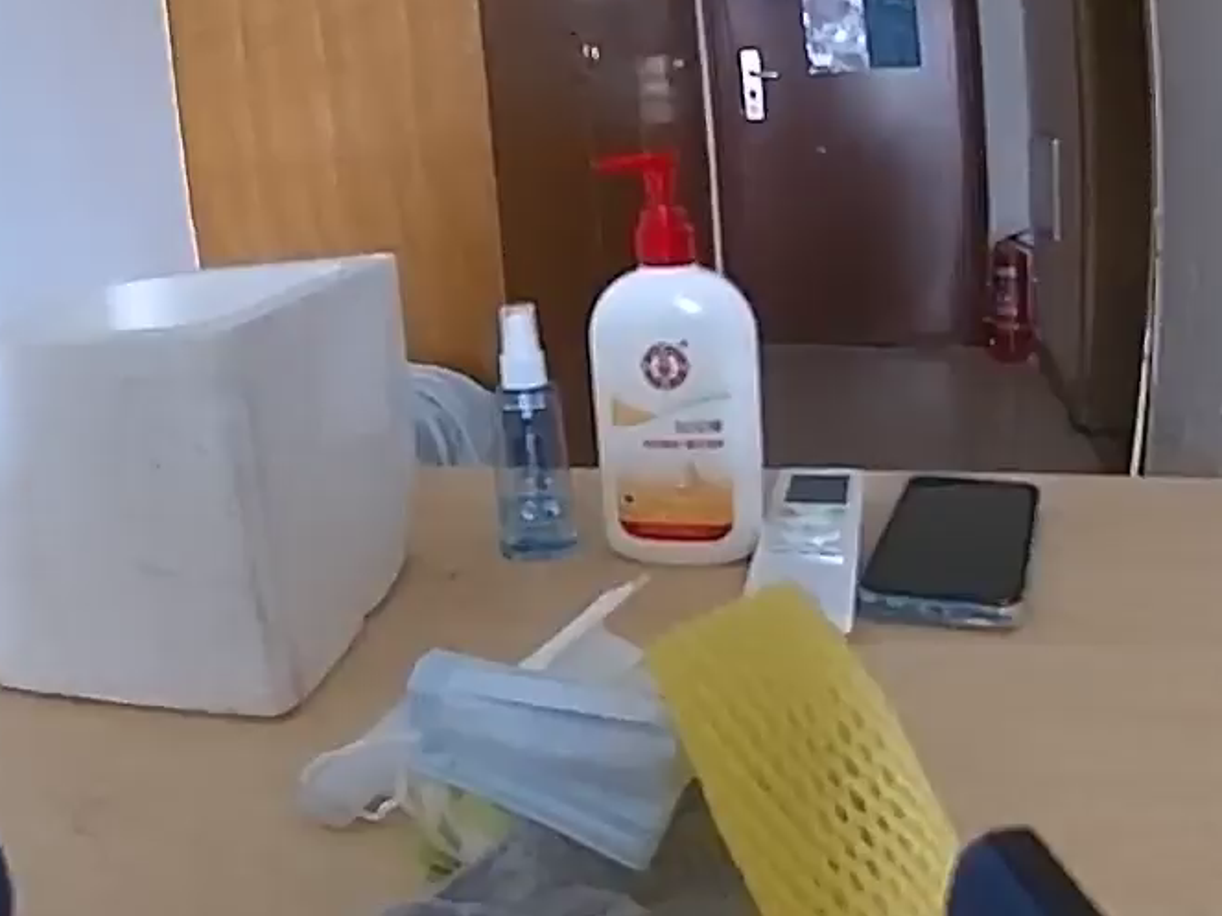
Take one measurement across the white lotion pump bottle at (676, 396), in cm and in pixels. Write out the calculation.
Actual size ≈ 19.9 cm
Opposite edges: (665, 153), (684, 565)
Size in the image = √((684 - 665)² + (565 - 153)²) = 412 px
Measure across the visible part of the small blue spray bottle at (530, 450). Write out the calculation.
Actual size ≈ 12.9 cm
Opposite edges: (520, 305), (539, 557)
Size in the image = √((539 - 520)² + (557 - 305)²) = 253 px
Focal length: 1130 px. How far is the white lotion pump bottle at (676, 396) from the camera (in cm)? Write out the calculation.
Depth = focal length · actual size / size in the image = 1130 · 19.9 / 412 = 54.6 cm
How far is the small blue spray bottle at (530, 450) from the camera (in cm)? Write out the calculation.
Depth = focal length · actual size / size in the image = 1130 · 12.9 / 253 = 57.6 cm
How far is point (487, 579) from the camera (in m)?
0.569
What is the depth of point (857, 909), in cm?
26.2
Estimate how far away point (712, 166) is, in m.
4.071
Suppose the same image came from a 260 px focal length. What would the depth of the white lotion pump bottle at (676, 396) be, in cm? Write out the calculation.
Depth = focal length · actual size / size in the image = 260 · 19.9 / 412 = 12.6 cm
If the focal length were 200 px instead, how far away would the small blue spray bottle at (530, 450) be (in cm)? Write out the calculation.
Depth = focal length · actual size / size in the image = 200 · 12.9 / 253 = 10.2 cm
